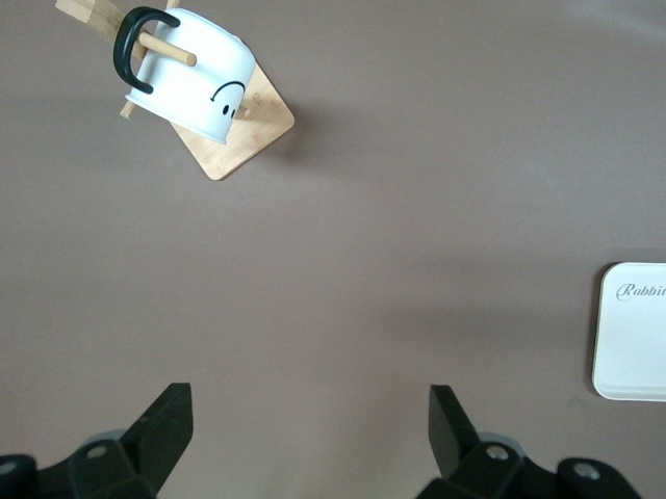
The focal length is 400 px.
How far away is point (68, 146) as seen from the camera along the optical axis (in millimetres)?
633

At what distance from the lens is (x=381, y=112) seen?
23.87 inches

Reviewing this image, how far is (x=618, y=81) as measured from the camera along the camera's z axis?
1.920 ft

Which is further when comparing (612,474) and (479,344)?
(479,344)

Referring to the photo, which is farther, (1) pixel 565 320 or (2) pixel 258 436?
(2) pixel 258 436

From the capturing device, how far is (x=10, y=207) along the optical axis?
0.649m

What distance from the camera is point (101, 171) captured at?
0.636 m

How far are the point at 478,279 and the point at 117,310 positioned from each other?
1.928 ft

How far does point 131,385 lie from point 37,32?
576 millimetres

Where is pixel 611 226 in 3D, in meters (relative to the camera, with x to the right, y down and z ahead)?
(0.420, -0.043, 0.611)

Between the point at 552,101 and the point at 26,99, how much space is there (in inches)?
31.74

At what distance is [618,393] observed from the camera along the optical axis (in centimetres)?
63.2

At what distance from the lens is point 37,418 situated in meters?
0.693

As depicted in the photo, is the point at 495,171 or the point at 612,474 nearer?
the point at 612,474

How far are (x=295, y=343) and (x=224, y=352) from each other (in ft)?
0.391

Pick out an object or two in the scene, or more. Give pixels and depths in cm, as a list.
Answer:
- cup (199,89): 33.7 cm
- tray (635,333): 62.6 cm

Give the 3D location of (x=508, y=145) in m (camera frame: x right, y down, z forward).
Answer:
(0.259, -0.164, 0.604)

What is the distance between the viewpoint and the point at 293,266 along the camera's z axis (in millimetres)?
641
